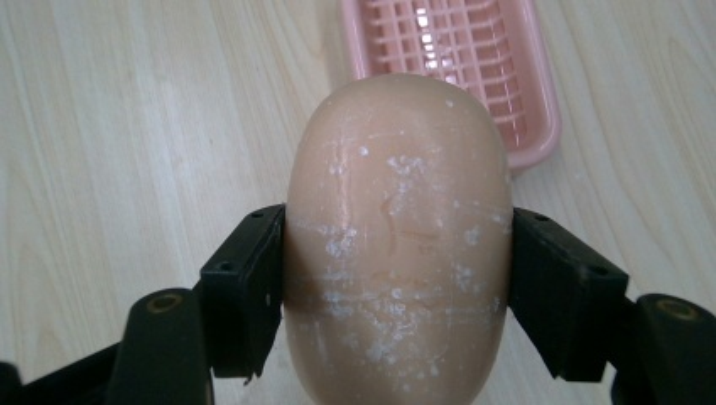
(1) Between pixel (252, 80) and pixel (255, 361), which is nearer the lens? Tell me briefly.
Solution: Closer: pixel (255, 361)
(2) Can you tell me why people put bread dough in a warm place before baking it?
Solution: Warmth helps the yeast work faster, so the dough rises.
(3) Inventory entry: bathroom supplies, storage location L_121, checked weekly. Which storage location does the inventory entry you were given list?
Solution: Location L_121
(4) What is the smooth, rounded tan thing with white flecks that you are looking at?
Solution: Soap
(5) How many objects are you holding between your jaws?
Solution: I am holding one object.
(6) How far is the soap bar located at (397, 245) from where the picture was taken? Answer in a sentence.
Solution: The depth is 7.1 cm.
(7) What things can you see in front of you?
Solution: I see a tan soap bar held in my black gripper and a pink soap dish on a light wood-grain surface.
